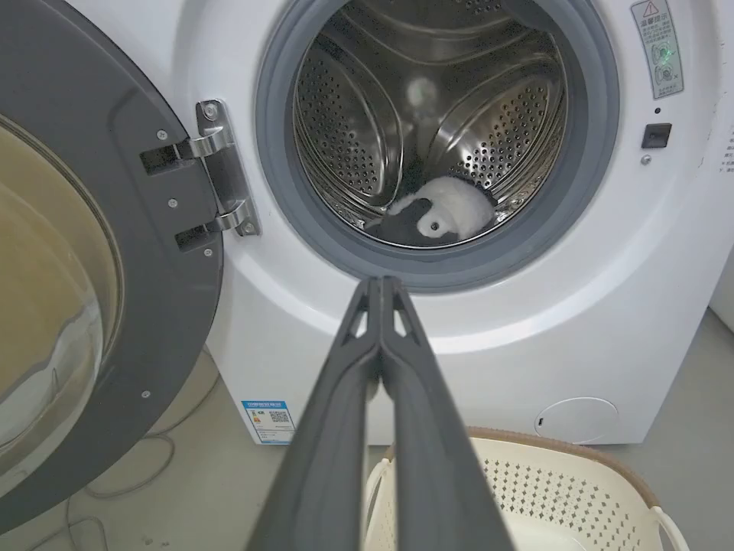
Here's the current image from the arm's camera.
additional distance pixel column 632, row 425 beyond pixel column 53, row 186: 25 cm
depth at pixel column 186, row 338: 39 cm
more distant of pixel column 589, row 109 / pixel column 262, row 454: pixel column 262, row 454
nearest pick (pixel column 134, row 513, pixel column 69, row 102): pixel column 69, row 102
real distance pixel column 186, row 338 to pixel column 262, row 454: 36 cm
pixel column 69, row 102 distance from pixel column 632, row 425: 73 cm
